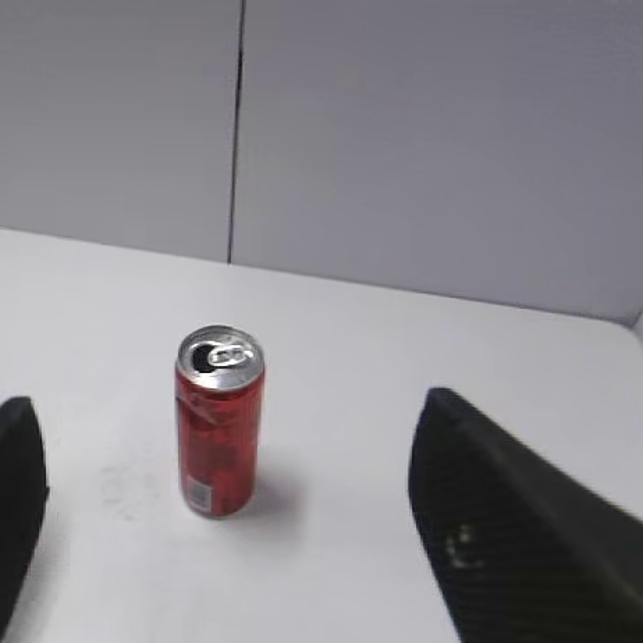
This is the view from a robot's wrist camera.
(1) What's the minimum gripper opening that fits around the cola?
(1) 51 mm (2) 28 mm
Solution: 1
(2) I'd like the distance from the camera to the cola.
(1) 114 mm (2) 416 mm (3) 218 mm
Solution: 2
